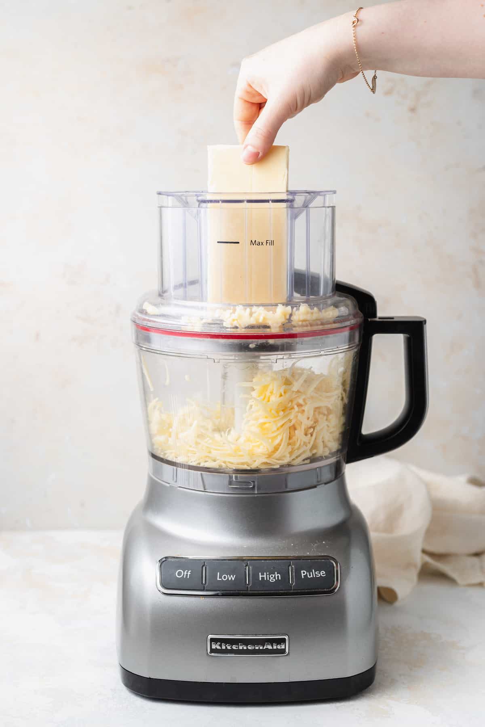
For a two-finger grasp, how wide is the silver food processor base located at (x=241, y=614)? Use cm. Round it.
20 cm
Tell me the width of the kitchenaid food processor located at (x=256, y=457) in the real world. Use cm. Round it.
21 cm
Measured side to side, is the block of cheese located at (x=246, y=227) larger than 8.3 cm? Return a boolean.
False
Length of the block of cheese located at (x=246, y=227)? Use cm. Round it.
13 cm
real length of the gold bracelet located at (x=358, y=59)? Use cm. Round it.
7 cm
